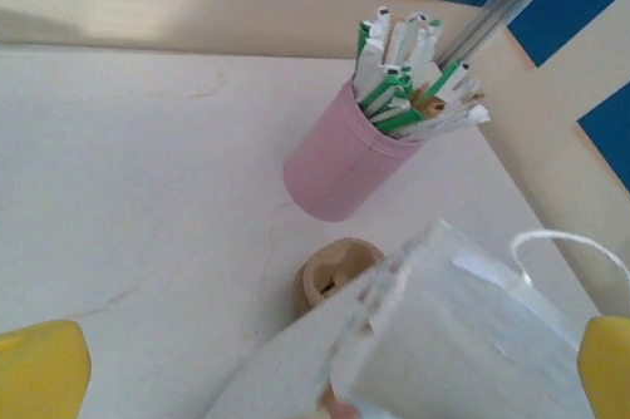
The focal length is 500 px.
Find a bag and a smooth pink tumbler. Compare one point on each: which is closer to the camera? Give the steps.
Bag: pixel (442, 336), depth: about 30.8 cm
Smooth pink tumbler: pixel (344, 159), depth: about 50.7 cm
Depths: 30.8 < 50.7
Closer: bag
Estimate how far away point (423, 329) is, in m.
0.311
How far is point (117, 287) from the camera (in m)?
0.425
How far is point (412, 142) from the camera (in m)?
0.484
